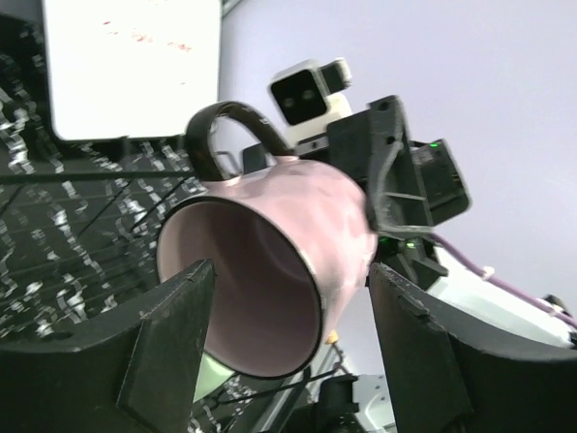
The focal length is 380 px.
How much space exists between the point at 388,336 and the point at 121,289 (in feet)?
1.51

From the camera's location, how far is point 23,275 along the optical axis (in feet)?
1.35

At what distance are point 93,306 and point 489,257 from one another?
2.252 feet

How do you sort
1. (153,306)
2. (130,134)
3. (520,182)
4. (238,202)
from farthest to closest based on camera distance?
(520,182) → (130,134) → (238,202) → (153,306)

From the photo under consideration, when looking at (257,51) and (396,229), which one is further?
(257,51)

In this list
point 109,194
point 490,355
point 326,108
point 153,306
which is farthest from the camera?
point 109,194

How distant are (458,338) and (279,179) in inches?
4.58

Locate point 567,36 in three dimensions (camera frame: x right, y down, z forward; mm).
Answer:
(453, -292, 599)

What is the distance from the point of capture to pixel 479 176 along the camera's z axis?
696 mm

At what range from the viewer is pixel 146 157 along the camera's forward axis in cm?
67.7

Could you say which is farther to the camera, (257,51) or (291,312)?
(257,51)

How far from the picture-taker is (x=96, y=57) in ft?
1.78

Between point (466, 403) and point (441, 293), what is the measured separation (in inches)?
13.37

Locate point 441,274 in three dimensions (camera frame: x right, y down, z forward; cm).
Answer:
(15.2, 5.8, 36.9)

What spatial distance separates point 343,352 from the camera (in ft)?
2.95

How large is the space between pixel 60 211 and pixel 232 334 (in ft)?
1.34

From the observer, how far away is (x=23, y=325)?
0.39 m

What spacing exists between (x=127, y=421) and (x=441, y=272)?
348 millimetres

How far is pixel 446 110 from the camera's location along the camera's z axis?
2.291ft

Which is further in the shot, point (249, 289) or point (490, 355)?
point (249, 289)

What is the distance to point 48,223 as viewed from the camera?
46.6 centimetres

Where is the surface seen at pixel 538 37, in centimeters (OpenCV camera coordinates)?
(41.7, -29.9, 61.6)

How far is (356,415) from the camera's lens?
0.52m
